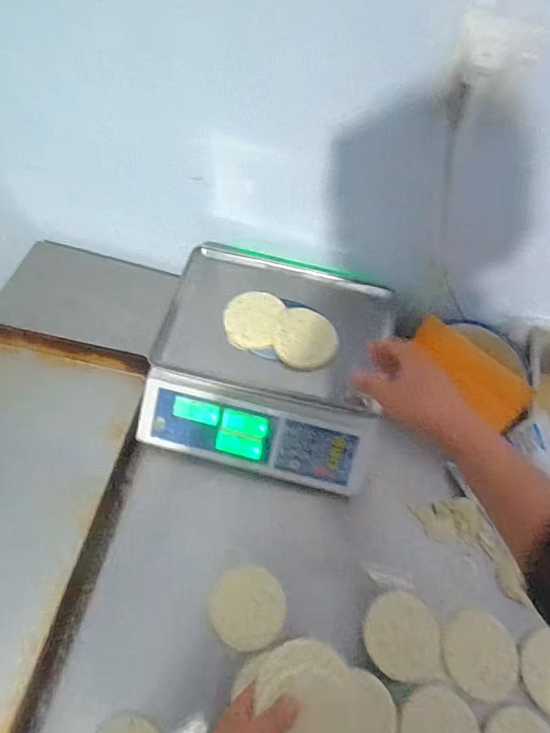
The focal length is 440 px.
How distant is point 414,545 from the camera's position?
2.179 feet

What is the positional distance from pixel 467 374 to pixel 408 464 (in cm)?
16.3

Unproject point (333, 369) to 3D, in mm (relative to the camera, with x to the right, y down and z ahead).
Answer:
(104, 5, 783)

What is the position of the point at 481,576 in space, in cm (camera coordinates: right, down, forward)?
(29.3, 29.8, 63.0)

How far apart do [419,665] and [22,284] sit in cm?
90.2

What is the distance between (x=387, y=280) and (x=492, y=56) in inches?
11.95

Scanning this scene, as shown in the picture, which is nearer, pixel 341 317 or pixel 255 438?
pixel 255 438

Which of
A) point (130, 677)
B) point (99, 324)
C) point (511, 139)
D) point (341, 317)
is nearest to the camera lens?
point (511, 139)

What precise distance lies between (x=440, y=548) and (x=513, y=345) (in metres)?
0.335

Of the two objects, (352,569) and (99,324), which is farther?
(99,324)

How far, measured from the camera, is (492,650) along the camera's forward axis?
0.584 metres

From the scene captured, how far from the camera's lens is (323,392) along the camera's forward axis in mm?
782

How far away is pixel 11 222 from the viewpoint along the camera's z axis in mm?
799

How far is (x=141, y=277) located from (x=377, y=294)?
1.650 feet

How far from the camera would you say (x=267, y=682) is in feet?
1.430

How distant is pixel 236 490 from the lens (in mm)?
703

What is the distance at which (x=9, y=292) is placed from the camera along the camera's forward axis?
32.94 inches

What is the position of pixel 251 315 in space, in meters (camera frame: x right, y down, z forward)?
(-0.036, -0.077, 0.666)

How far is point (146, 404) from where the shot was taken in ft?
2.175

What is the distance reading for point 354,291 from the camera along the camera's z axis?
0.743m

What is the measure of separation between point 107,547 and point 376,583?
1.279 feet

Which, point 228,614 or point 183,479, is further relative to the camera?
point 183,479

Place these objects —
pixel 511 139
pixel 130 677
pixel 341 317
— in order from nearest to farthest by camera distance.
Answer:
pixel 511 139 → pixel 130 677 → pixel 341 317
